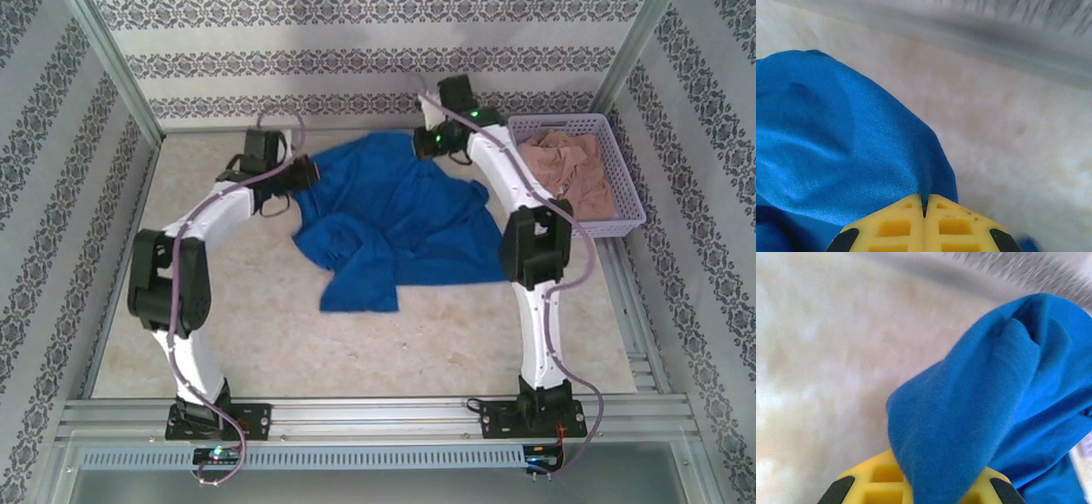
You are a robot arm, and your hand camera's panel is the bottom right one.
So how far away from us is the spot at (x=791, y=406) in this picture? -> Somewhere near 20.2 cm.
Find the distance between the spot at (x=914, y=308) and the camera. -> Depth: 31.7 cm.
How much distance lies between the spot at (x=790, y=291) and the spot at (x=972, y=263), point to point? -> Straight line: 30.0 cm.
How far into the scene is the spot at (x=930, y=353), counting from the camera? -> 31.0 cm.
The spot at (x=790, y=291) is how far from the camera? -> Maybe 23.0 cm.
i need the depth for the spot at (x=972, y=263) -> Close to 37.1 cm.
